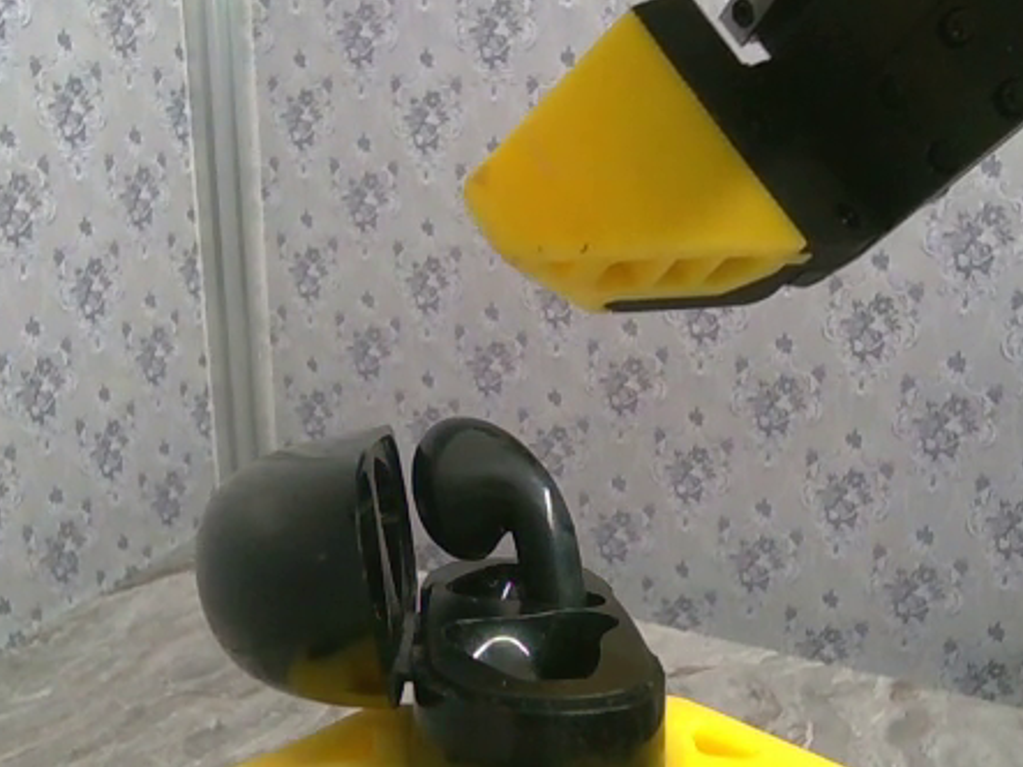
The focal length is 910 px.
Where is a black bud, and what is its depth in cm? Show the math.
Position in the image: (506, 516)
Opposite edges: (476, 560), (539, 460)
Size in the image = sqrt((539 - 476)^2 + (560 - 460)^2) = 118 px
Actual size ≈ 1.2 cm
Depth = focal length * actual size / size in the image = 910 * 1.2 / 118 = 9.3 cm
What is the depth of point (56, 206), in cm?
64.9
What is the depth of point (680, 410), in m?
0.701
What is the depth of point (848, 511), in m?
0.672
